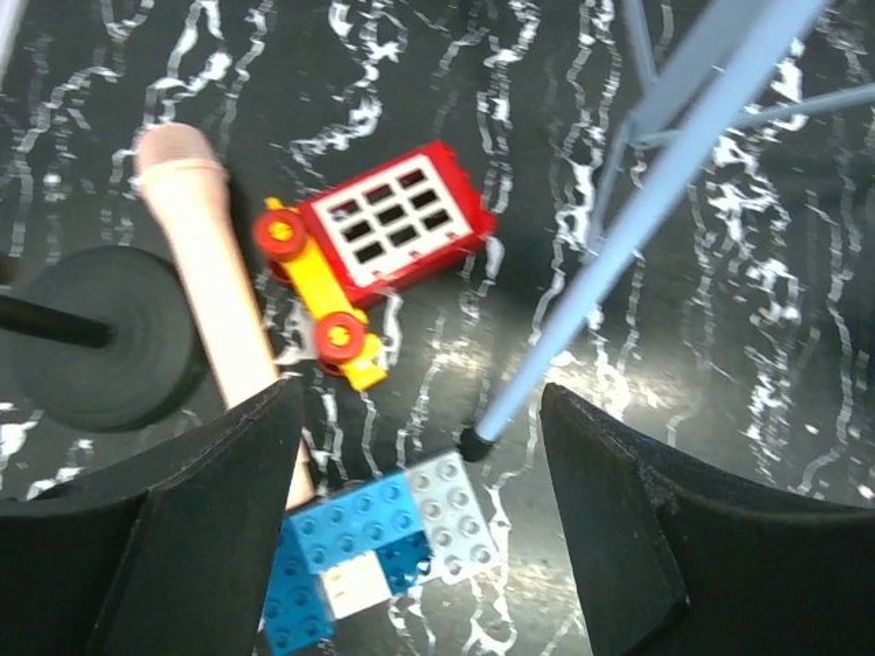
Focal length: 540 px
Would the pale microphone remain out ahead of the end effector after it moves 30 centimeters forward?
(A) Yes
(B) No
B
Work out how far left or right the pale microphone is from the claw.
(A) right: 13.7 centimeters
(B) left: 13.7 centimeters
B
